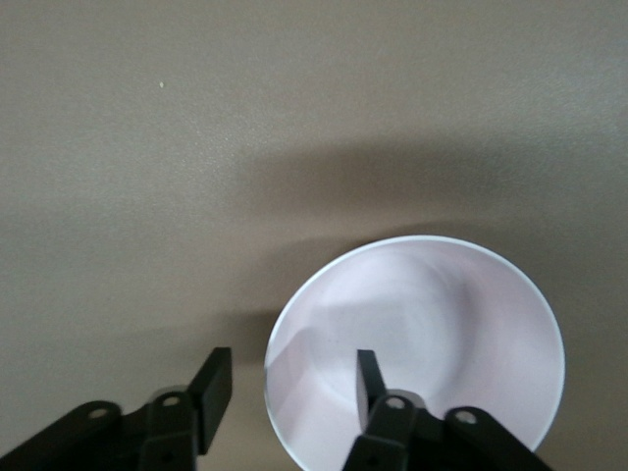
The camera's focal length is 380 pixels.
Measured from the camera, point (10, 285) is 19.2 centimeters away.
The z-distance from the camera to point (563, 79) is 17.4 centimeters.
The distance from the camera to point (466, 75) is 17.4 centimeters.
The distance from point (84, 222) to point (563, 79) is 23.8 centimeters.
Along the camera's viewing axis, point (84, 222) is 18.7 centimeters out.
